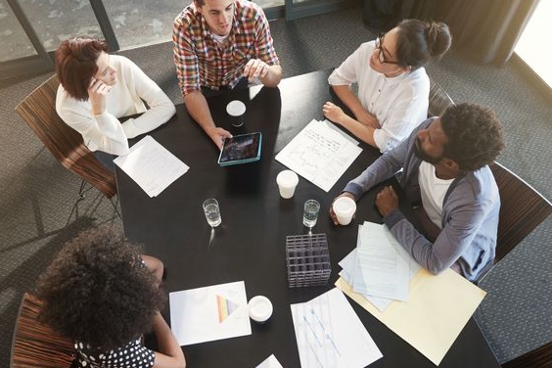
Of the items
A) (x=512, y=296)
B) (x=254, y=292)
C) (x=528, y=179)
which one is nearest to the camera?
(x=254, y=292)

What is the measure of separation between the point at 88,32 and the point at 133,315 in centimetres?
320

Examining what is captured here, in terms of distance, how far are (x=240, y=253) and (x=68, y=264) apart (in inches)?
23.3

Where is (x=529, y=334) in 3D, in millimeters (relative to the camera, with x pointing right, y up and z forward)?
(1374, -816, 2118)

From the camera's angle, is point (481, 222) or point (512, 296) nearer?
point (481, 222)

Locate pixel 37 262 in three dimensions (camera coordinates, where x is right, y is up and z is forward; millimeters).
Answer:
(-1478, -489, 2394)

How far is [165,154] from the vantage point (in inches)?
70.3

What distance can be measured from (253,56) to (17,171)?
192 centimetres

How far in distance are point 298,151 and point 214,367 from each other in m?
0.95

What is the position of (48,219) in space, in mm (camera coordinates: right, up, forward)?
(-1515, -238, 2569)

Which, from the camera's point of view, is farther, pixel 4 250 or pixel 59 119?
pixel 4 250

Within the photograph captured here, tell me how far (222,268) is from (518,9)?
2979 millimetres

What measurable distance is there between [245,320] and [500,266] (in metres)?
1.76

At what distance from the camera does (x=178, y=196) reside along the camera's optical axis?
65.0 inches

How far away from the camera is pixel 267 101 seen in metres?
1.95

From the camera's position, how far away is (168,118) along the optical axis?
6.27 feet

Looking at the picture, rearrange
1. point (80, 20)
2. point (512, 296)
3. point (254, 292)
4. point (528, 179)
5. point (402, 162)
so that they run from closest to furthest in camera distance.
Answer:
point (254, 292)
point (402, 162)
point (512, 296)
point (528, 179)
point (80, 20)

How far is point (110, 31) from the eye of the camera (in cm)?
335

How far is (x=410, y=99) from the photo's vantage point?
1.80 metres

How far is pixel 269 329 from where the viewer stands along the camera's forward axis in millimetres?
1334

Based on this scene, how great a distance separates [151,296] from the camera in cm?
122

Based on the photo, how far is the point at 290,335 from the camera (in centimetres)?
132
